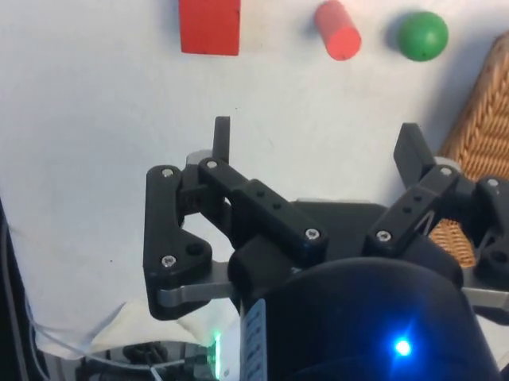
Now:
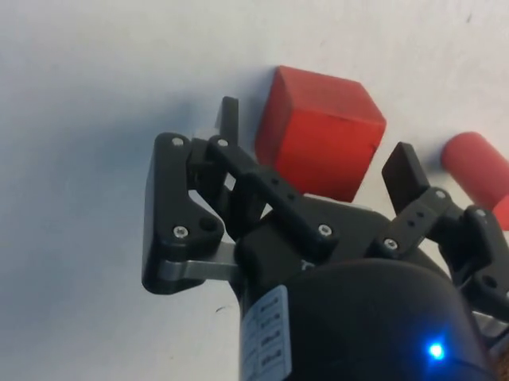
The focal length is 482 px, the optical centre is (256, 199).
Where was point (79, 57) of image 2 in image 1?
out of view
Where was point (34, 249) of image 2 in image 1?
[69, 120]
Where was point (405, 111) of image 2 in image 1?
out of view
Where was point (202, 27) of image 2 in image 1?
out of view
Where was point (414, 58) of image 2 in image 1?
out of view
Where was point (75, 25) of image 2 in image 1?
out of view
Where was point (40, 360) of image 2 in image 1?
[91, 204]
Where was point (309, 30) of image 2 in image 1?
out of view
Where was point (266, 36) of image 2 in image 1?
out of view
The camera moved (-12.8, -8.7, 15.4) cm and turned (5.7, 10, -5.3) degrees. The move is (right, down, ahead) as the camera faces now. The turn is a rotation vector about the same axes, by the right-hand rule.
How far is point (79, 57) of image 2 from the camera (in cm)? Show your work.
Match in image 1: out of view, so can't triangulate
Estimated depth ≈ 24.5 cm
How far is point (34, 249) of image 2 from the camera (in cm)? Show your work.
Match in image 1: (69, 120)
Lens distortion: small
With the camera's turn undone = (69, 120) rotated by (-5.7, -10, 5.3) degrees = (-26, 142)
Disparity in y = 142 − 249 = -107 px
Pixels from centre = 142 − 199 = -57 px
Depth = (focal length × move down − pixels from centre × move ahead) ÷ disparity = (482 × (-8.7) − (-57) × 15.4) ÷ (-107) = (-4193.4 − (-877.8)) ÷ (-107) = -3315.6 ÷ (-107) = 31.0 cm
